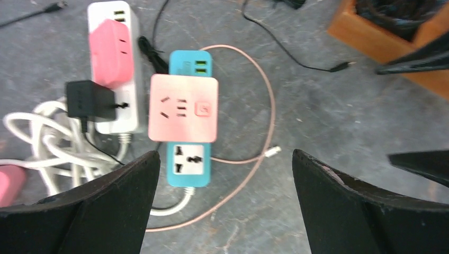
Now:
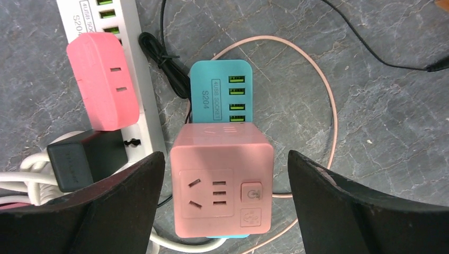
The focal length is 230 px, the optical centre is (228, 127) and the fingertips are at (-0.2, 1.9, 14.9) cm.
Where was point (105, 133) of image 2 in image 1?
[105, 89]
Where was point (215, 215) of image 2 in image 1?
[177, 123]
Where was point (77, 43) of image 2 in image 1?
[98, 28]
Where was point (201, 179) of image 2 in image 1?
[169, 96]
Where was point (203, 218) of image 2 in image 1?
[169, 125]
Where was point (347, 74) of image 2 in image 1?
[278, 71]
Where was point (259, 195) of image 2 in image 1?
[207, 110]
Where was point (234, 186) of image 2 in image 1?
[192, 103]
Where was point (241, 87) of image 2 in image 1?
[203, 67]
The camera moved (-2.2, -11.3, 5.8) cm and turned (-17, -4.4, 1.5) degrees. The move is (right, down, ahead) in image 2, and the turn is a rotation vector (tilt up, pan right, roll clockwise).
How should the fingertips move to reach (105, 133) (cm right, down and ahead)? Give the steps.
In image 1: (105, 89)
Lens distortion: small
With the camera's turn undone = (105, 89) rotated by (17, 4.4, -1.5) degrees = (115, 19)
Disparity in y = 19 - 133 = -114 px
Pixels from centre = 19 - 127 = -108 px
Depth = (focal length * move down - pixels from centre * move ahead) / disparity = (230 * (-11.3) - (-108) * 5.8) / (-114) = (-2599 - (-626.4)) / (-114) = -1972.6 / (-114) = 17.3 cm
Right of the camera = (x - centre x) * depth / focal length = (105 - 228) * 17.3 / 230 = -9.3 cm
Down from the camera = (y - centre y) * depth / focal length = (133 - 127) * 17.3 / 230 = 0.5 cm
Offset = (right, down, depth) - fingertips = (-9.3, 0.5, 17.3) - (-0.2, 1.9, 14.9) = (-9.1, -1.4, 2.4) cm
Between the fingers? no
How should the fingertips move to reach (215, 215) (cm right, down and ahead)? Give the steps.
In image 1: (177, 123)
Lens distortion: small
With the camera's turn undone = (177, 123) rotated by (17, 4.4, -1.5) degrees = (192, 54)
Disparity in y = 54 - 215 = -161 px
Pixels from centre = 54 - 127 = -73 px
Depth = (focal length * move down - pixels from centre * move ahead) / disparity = (230 * (-11.3) - (-73) * 5.8) / (-161) = (-2599 - (-423.4)) / (-161) = -2175.6 / (-161) = 13.5 cm
Right of the camera = (x - centre x) * depth / focal length = (215 - 228) * 13.5 / 230 = -0.8 cm
Down from the camera = (y - centre y) * depth / focal length = (215 - 127) * 13.5 / 230 = 5.2 cm
Offset = (right, down, depth) - fingertips = (-0.8, 5.2, 13.5) - (-0.2, 1.9, 14.9) = (-0.6, 3.3, -1.4) cm
Between the fingers? maybe
